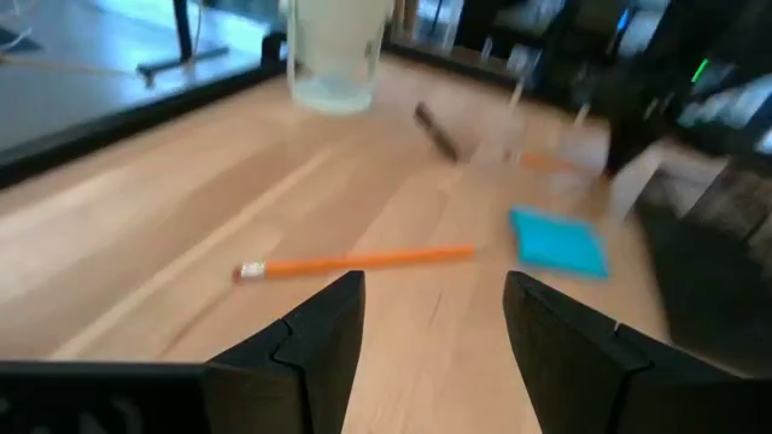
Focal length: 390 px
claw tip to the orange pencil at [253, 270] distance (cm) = 18.2
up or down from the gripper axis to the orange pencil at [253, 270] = down
